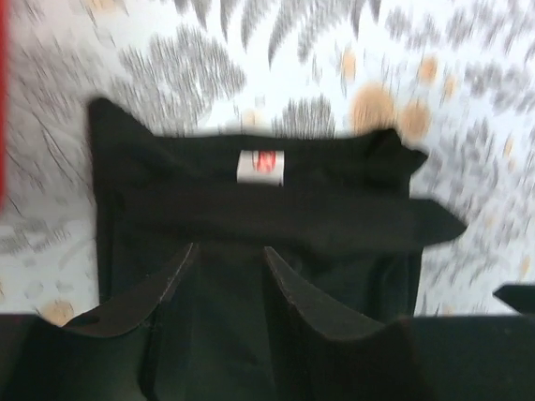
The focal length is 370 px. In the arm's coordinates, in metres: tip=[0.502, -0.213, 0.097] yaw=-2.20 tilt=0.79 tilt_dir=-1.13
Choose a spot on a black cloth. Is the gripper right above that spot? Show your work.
Black cloth: pixel (341, 219)
Where the gripper would land: (180, 221)
Offset right in the image ≈ 0.100 m
Offset up in the image ≈ -0.005 m
Image right, in the arm's axes = (cos(yaw), sin(yaw)) = (cos(-2.20), sin(-2.20)) = (-0.589, -0.808)
Image up, in the arm's axes = (-sin(yaw), cos(yaw)) = (0.808, -0.589)
Move = offset right × image right + offset up × image up = 0.100 × (-0.589, -0.808) + (-0.005) × (0.808, -0.589) = (-0.063, -0.078) m
Target = tip + move = (0.502, -0.213) + (-0.063, -0.078) = (0.439, -0.291) m
Length of the move = √((-0.063)² + (-0.078)²) = 0.100 m
Lined up (within 0.02 m)? 0.100 ≥ 0.02, so no
